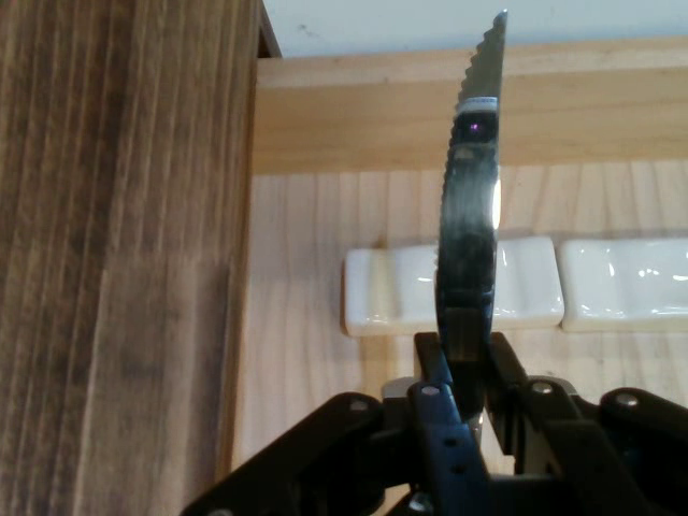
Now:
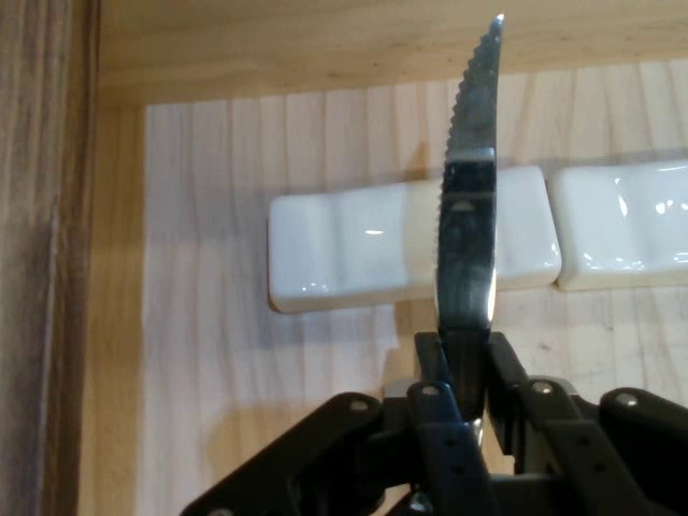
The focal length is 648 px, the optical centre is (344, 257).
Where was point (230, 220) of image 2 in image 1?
[313, 265]
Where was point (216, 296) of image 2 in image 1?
[301, 321]
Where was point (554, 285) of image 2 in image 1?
[558, 327]
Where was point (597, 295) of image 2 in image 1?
[591, 336]
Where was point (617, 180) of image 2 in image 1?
[608, 249]
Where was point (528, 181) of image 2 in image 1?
[541, 247]
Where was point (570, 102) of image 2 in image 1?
[576, 189]
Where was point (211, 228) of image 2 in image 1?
[299, 270]
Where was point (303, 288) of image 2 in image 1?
[367, 318]
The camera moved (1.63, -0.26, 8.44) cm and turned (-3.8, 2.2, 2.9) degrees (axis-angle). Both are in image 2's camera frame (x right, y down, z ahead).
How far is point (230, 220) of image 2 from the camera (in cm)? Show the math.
Same point in image 1: (313, 265)
Lens distortion: small
Without the rotation = (313, 265) rotated by (3.8, -2.2, -2.9) degrees = (287, 224)
Disparity in x = 287 − 230 = 57 px
Pixels from centre = 287 − 344 = -57 px
Depth = (focal length × move right − pixels from centre × move ahead) ÷ disparity = (648 × 1.63 − (-57) × 8.44) ÷ 57 = (1056.24 − (-481.08)) ÷ 57 = 1537.32 ÷ 57 = 27.0 cm
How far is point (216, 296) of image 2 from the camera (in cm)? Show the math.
Same point in image 1: (301, 321)
Lens distortion: small
Without the rotation = (301, 321) rotated by (3.8, -2.2, -2.9) degrees = (278, 281)
Disparity in x = 278 − 216 = 62 px
Pixels from centre = 278 − 344 = -66 px
Depth = (focal length × move right − pixels from centre × move ahead) ÷ disparity = (648 × 1.63 − (-66) × 8.44) ÷ 62 = (1056.24 − (-557.04)) ÷ 62 = 1613.28 ÷ 62 = 26.0 cm
